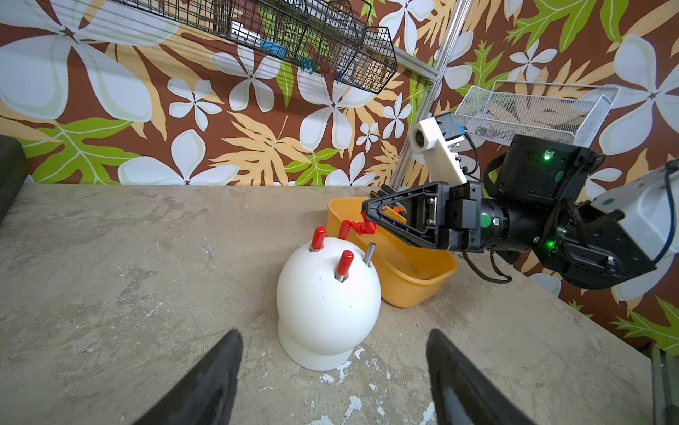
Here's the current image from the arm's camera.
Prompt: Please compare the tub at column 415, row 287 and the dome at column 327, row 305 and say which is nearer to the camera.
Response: It's the dome.

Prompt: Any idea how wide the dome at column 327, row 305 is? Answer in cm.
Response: My estimate is 10.5 centimeters.

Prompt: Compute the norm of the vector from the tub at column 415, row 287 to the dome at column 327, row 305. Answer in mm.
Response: Somewhere around 170 millimeters.

